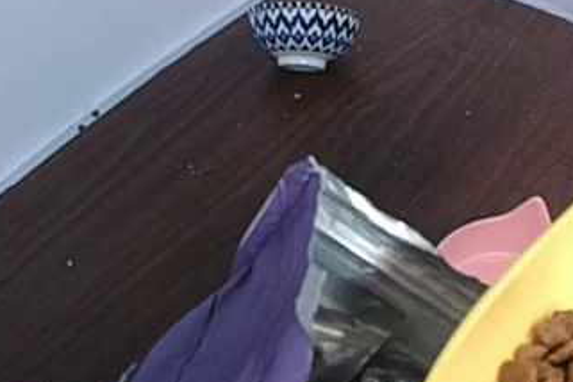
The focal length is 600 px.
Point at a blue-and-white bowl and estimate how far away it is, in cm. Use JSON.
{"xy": [306, 33], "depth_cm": 54.4}
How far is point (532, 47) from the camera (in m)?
0.595
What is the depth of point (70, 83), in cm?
61.9
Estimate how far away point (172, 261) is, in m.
0.494
